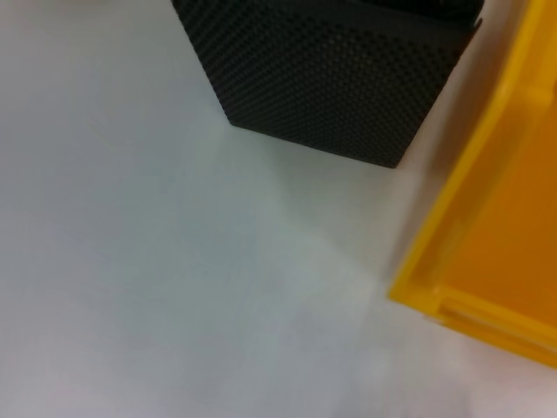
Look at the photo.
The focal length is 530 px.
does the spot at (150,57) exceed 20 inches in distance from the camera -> No.
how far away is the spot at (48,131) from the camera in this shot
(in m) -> About 0.222 metres.
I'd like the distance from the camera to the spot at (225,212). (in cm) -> About 21.1 centimetres.
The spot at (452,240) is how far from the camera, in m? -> About 0.127 metres.
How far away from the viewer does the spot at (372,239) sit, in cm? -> About 20.5 centimetres.
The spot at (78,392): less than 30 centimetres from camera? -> Yes.
